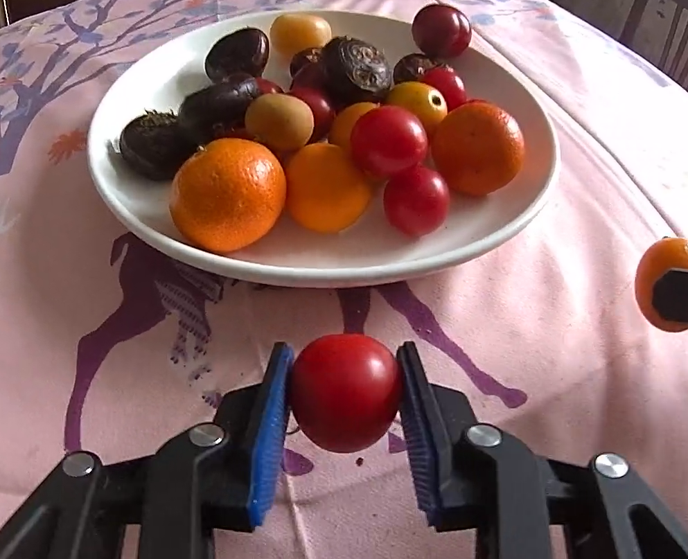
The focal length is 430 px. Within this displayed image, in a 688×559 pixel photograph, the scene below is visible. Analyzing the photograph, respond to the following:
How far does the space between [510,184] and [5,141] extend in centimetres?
34.5

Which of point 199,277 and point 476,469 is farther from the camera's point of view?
point 199,277

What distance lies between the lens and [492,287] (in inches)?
7.23

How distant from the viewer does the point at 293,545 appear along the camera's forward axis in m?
0.119

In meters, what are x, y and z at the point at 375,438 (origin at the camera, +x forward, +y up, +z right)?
(0.110, -0.043, 0.009)

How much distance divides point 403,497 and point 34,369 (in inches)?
6.14

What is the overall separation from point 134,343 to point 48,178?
0.456 feet

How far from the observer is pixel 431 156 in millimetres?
203

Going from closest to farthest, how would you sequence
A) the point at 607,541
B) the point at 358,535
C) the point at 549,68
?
the point at 607,541 < the point at 358,535 < the point at 549,68

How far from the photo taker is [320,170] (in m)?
0.165

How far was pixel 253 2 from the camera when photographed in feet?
1.266

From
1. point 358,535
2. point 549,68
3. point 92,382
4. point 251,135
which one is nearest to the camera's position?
point 358,535

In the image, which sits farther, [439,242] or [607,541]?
[439,242]

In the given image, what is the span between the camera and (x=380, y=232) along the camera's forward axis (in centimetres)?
18.4

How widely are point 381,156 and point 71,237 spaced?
0.521 ft

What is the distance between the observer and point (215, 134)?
0.180 metres

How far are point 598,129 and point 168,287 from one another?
311 mm

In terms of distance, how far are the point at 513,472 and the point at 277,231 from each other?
13.7cm

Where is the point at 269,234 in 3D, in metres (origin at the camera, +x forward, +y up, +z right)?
(0.177, 0.019, -0.031)

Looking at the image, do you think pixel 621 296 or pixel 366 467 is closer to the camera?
pixel 366 467

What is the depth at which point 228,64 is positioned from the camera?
236 mm

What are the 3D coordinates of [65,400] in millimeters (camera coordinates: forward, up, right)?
(139, -50, -111)

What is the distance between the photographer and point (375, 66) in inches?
7.65
